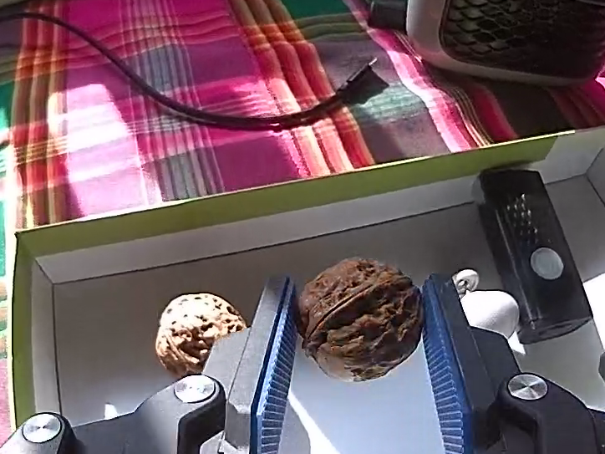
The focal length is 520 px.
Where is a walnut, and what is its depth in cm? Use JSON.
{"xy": [359, 312], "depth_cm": 10.7}
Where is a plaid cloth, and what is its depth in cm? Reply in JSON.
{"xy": [234, 2], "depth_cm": 28.8}
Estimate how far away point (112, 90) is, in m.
0.226
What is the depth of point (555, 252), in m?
0.174
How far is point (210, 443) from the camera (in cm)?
7.0
